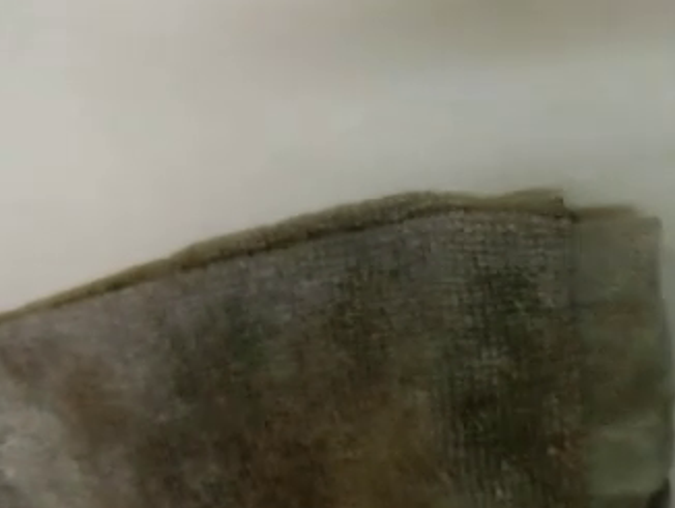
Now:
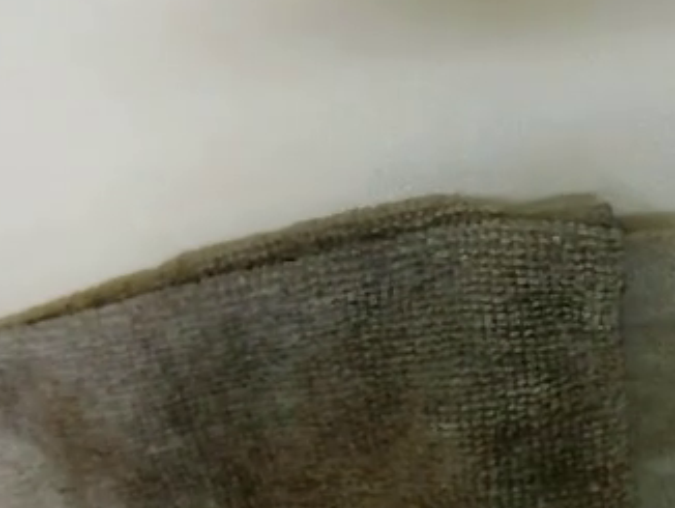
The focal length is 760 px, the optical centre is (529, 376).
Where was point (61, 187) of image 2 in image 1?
[85, 186]
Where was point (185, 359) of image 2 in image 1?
[192, 335]
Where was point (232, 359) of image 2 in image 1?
[233, 336]
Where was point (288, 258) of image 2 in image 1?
[283, 246]
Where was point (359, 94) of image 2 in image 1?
[346, 105]
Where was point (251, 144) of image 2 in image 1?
[253, 148]
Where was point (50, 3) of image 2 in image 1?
[77, 23]
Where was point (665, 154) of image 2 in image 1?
[614, 154]
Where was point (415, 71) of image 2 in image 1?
[394, 85]
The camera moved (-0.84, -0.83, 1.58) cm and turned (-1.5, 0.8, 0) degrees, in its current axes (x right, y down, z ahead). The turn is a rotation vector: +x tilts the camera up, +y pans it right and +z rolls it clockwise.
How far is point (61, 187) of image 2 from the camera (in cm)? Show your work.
Same point in image 1: (85, 186)
Lens distortion: too large to triangulate
Depth by eye: about 11.6 cm
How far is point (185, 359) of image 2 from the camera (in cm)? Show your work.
Same point in image 1: (192, 335)
Lens distortion: too large to triangulate
Depth by eye: about 11.8 cm
